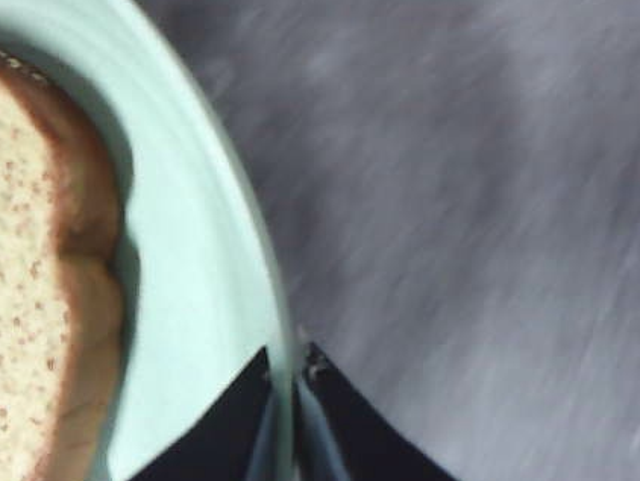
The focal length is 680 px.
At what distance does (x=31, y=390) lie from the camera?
0.158 metres

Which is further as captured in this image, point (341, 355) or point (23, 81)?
point (341, 355)

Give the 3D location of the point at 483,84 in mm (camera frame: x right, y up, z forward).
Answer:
(48, 46, 203)

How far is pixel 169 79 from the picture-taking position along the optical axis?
109 millimetres

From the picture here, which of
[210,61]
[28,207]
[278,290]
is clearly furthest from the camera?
[210,61]

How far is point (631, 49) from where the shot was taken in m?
0.190

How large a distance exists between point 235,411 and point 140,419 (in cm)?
7.6

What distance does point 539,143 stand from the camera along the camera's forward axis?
0.643 feet

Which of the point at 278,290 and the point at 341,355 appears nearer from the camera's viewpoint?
the point at 278,290

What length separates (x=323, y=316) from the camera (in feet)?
0.693

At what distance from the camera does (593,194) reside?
0.623 feet

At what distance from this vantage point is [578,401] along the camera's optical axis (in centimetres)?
18.6

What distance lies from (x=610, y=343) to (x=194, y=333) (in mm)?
109

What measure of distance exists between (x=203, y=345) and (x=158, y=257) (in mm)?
24

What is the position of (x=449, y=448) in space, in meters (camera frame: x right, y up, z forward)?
(0.036, -0.059, 0.195)

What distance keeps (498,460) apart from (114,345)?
0.108 meters

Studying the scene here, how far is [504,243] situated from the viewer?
19.6 centimetres

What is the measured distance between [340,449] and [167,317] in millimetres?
81

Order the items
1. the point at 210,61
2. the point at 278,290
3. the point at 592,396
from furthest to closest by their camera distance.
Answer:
the point at 210,61
the point at 592,396
the point at 278,290

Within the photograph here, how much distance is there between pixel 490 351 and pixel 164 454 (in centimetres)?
12.5

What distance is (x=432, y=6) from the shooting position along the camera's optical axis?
0.689 feet

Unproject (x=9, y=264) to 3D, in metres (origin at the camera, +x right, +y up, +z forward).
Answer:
(-0.072, -0.006, 0.157)

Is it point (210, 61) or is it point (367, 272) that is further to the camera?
point (210, 61)
